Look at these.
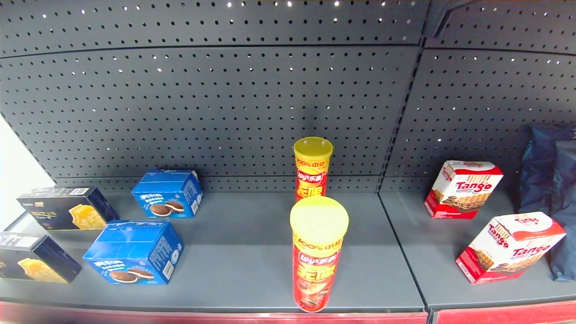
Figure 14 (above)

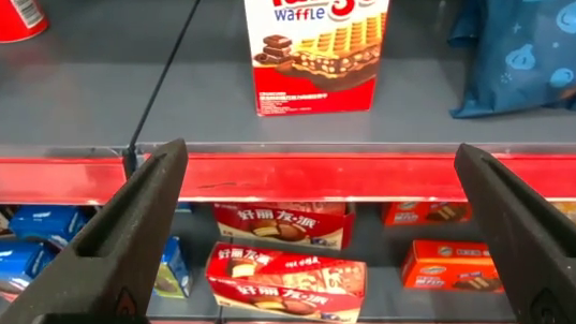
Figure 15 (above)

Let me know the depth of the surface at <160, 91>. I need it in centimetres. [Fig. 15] Roughly 34.7 centimeters
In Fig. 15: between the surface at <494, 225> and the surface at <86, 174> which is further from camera The surface at <86, 174>
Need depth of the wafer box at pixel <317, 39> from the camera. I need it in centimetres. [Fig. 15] Roughly 26.3 centimeters
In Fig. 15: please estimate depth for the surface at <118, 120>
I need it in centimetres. Roughly 31.9 centimeters
